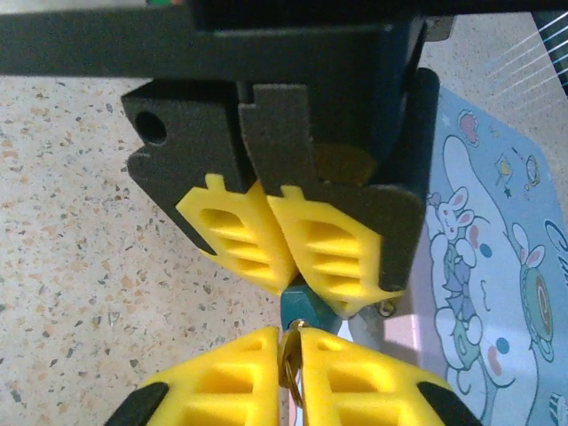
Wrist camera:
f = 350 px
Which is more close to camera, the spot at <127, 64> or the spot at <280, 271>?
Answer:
spot at <127, 64>
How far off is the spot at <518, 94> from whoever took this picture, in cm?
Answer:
39.9
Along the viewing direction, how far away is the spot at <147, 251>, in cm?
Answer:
14.5
